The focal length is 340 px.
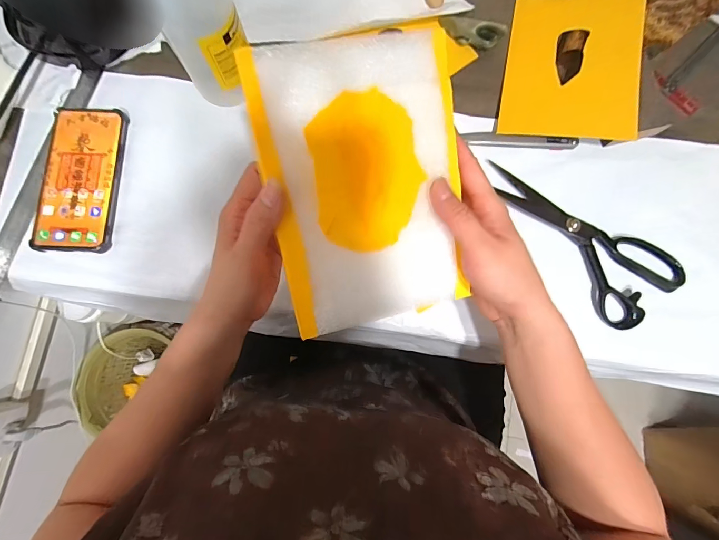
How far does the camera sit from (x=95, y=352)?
31.77 inches

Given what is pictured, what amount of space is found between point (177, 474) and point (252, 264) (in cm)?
13.7

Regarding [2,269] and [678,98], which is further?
[678,98]

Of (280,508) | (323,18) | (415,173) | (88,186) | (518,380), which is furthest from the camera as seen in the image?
(323,18)

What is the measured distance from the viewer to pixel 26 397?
67.8 centimetres

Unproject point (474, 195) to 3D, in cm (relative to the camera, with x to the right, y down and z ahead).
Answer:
(8.8, -5.7, 26.5)

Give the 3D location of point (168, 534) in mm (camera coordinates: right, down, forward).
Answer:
(-97, 134, 176)

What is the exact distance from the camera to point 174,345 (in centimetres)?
27.5

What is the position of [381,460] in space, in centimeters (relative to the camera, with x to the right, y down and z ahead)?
(1.4, 12.1, 22.1)

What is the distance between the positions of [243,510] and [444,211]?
0.719 ft

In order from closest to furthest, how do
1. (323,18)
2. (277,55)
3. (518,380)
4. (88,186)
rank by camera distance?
1. (277,55)
2. (518,380)
3. (88,186)
4. (323,18)

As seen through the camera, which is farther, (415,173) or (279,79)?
(415,173)

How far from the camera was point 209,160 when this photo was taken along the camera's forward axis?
416 millimetres

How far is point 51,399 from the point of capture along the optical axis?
2.457 ft

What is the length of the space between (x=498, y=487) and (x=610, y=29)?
49.7 cm

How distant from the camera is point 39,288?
1.298 feet

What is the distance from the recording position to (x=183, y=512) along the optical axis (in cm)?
18.5

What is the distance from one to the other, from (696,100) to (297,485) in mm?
599

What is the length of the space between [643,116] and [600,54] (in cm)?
8.8

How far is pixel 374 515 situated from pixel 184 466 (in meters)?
0.12

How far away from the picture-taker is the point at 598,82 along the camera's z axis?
1.292 ft

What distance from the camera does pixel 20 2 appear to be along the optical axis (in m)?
0.37

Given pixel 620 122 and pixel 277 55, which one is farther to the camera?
pixel 620 122
